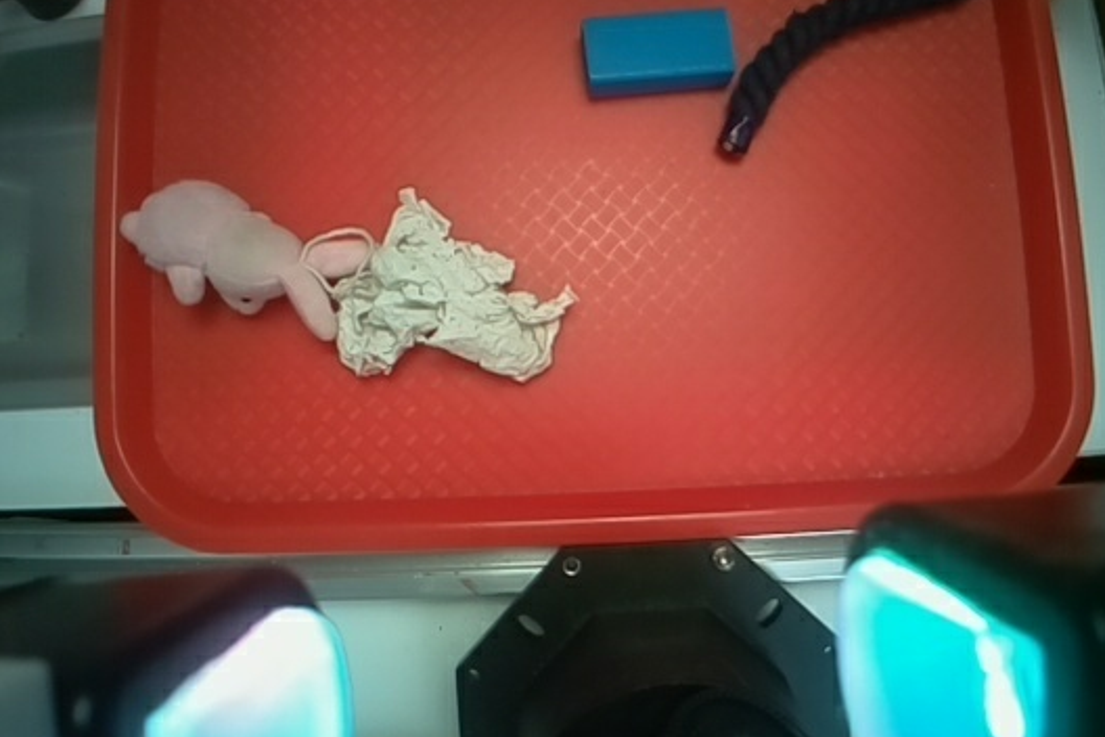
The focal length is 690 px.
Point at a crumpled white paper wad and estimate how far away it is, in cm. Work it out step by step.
Position in the image: (450, 298)
Edge pixels: (364, 268), (532, 378)
Size in pixels = √((532 - 364)² + (378 - 268)²) = 201 px
Physical size ≈ 7.6 cm
Depth = focal length × physical size / size in pixels = 690 × 7.6 / 201 = 26.1 cm
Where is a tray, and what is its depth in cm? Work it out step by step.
Position in the image: (842, 331)
Edge pixels: (99, 202), (1074, 202)
Size in pixels = 1074 - 99 = 975 px
Physical size ≈ 40.3 cm
Depth = focal length × physical size / size in pixels = 690 × 40.3 / 975 = 28.5 cm
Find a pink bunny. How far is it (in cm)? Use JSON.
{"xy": [218, 246], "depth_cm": 24.6}
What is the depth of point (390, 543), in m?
0.264
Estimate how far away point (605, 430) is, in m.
0.281
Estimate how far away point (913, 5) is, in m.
0.291
